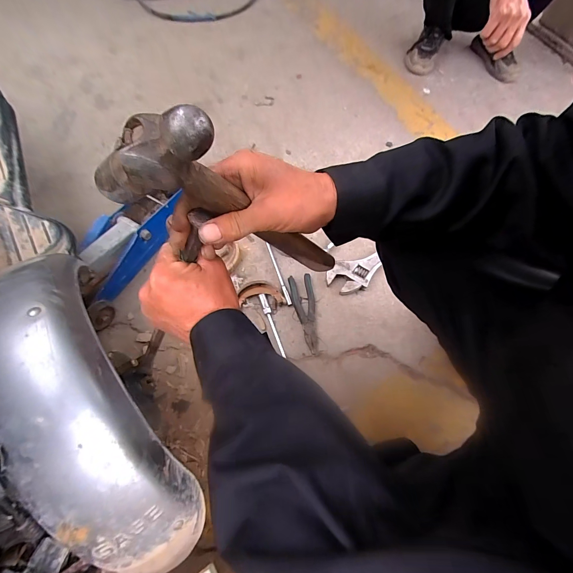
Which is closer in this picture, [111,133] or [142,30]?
[111,133]

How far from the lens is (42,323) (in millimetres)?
275

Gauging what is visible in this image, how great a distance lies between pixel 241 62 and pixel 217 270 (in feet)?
3.72

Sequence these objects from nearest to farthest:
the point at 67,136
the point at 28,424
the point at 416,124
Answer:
1. the point at 28,424
2. the point at 67,136
3. the point at 416,124

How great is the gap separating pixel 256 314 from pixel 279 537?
53.3 cm

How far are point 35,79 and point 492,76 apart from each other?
5.198ft

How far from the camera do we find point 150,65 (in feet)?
3.55

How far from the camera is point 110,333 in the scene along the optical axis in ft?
2.24

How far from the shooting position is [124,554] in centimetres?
27.8

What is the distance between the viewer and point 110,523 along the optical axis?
0.857 feet

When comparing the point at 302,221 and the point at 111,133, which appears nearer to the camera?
the point at 302,221

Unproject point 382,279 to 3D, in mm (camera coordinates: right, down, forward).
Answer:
(232, -17, 746)

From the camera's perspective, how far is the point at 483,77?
1127mm

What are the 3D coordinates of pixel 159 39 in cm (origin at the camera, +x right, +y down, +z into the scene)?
(-46.6, -90.6, 113.5)

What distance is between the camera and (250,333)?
281 mm

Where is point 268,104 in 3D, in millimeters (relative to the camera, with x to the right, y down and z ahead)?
(-58, -594, 1010)

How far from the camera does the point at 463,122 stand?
107.2cm

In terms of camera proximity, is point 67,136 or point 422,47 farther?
point 422,47

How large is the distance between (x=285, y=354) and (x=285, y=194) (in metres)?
0.47

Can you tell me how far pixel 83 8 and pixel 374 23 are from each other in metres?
1.09

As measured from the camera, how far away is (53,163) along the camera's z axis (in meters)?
0.89

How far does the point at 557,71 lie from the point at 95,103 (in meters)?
1.63

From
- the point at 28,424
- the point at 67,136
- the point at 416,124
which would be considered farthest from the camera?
the point at 416,124
